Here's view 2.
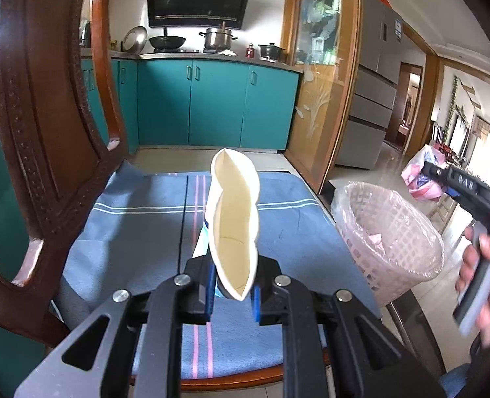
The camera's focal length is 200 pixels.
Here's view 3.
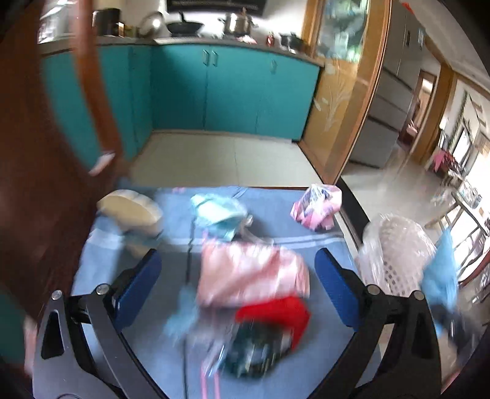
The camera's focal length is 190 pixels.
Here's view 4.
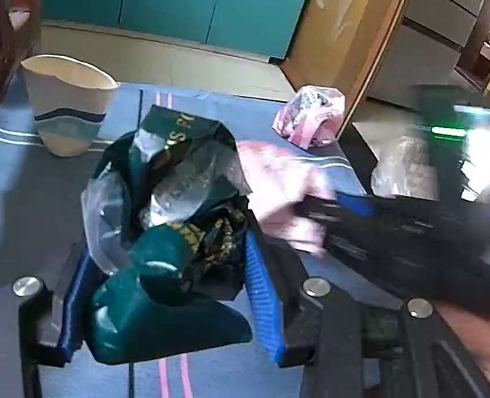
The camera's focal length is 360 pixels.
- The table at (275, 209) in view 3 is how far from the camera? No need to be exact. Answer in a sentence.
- Seen from the camera, the table at (275, 209) in view 3 lies at a depth of 338 mm.
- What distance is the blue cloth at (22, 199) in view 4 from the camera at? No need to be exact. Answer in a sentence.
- In camera coordinates, the blue cloth at (22, 199) in view 4 has a depth of 262 mm.
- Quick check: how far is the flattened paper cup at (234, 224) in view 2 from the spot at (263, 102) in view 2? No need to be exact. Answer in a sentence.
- Measured in 3D, the distance from the flattened paper cup at (234, 224) in view 2 to the spot at (263, 102) in view 2 is 1634 mm.
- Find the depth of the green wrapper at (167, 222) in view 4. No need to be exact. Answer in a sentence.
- The estimated depth of the green wrapper at (167, 222) in view 4 from the camera is 100 mm.
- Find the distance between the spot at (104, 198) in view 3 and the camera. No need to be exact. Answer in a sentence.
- The z-distance from the camera to the spot at (104, 198) in view 3 is 204 mm.
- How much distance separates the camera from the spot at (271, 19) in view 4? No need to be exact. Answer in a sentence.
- The distance between the lens and the spot at (271, 19) in view 4 is 1602 mm.
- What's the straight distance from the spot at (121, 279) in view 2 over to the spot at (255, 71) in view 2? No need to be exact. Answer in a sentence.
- Between the spot at (121, 279) in view 2 and the spot at (255, 71) in view 2, the distance is 1599 mm.
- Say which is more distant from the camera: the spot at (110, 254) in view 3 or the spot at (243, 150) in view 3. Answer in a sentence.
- When the spot at (110, 254) in view 3 and the spot at (243, 150) in view 3 are compared by camera distance, the farther is the spot at (243, 150) in view 3.
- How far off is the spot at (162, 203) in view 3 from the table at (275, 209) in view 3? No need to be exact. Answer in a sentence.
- distance from the table at (275, 209) in view 3 to the spot at (162, 203) in view 3 is roughly 205 mm
